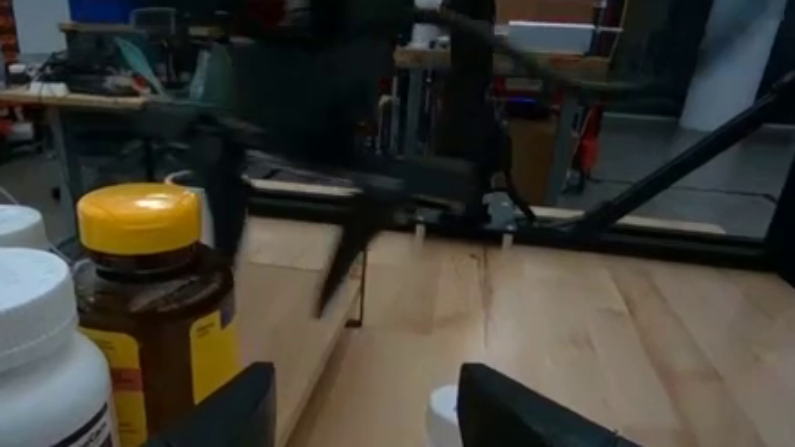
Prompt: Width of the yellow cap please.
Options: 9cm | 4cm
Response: 4cm

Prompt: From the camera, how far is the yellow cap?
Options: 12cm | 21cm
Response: 21cm

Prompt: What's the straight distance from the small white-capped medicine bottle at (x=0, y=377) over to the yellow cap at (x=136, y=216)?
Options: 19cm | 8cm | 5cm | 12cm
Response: 8cm

